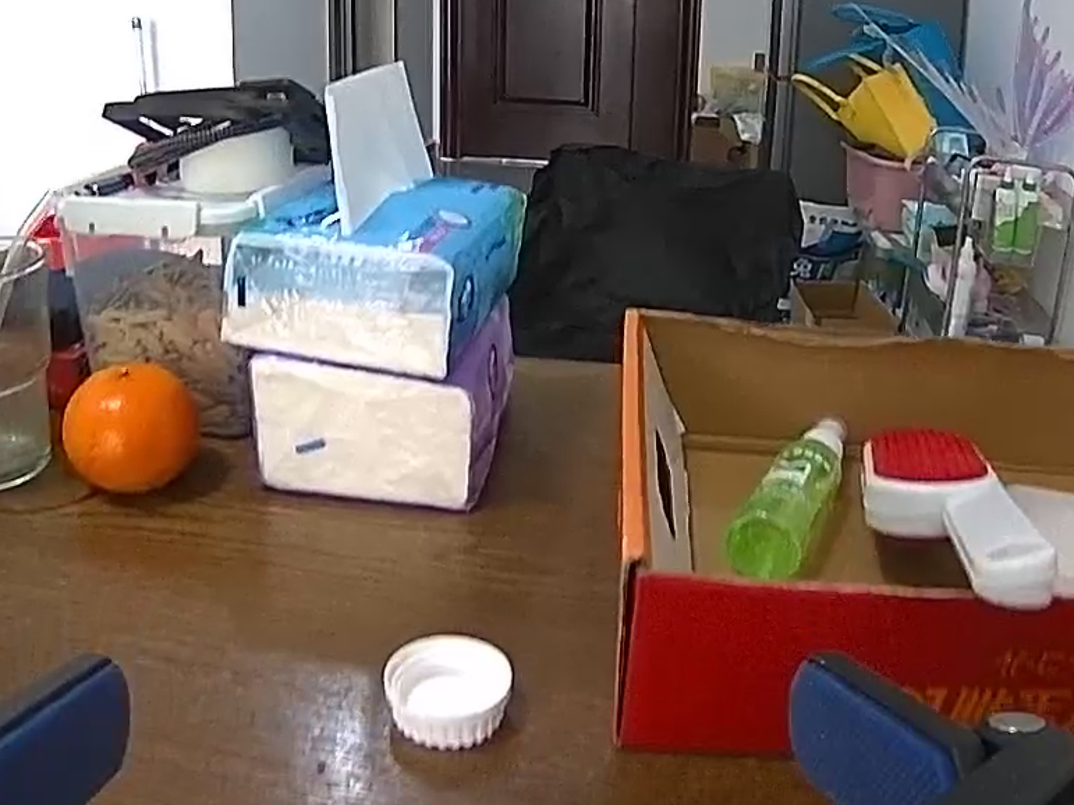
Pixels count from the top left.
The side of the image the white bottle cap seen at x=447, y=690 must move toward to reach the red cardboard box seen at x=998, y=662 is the right.
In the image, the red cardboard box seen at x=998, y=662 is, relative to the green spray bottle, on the right.
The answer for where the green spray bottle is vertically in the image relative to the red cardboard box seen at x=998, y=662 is up.
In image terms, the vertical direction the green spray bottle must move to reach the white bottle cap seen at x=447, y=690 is down.
